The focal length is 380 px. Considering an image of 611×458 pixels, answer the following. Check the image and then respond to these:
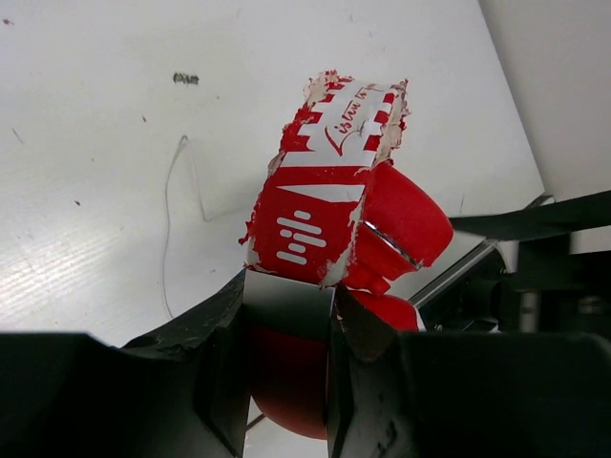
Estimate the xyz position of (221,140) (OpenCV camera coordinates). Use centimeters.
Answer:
(-9.8, -10.7, 43.6)

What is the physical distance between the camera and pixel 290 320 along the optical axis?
0.327ft

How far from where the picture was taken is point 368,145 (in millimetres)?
100

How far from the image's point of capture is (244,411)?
0.118m

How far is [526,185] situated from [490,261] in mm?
190

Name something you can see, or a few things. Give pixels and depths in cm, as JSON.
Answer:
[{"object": "bright red over-ear headphones", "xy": [335, 209], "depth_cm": 9.3}]

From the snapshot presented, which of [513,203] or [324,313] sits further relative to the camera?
[513,203]

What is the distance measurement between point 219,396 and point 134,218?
349 millimetres

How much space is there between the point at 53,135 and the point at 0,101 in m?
0.049

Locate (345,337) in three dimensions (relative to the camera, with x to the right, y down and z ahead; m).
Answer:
(0.008, 0.022, 0.079)

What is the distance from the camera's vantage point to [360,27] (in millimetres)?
536

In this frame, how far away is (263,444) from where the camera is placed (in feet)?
1.434

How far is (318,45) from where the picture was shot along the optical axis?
50.2 centimetres

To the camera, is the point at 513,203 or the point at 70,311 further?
the point at 513,203

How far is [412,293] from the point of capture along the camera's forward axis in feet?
1.814

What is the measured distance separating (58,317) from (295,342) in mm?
349

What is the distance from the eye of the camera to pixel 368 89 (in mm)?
115
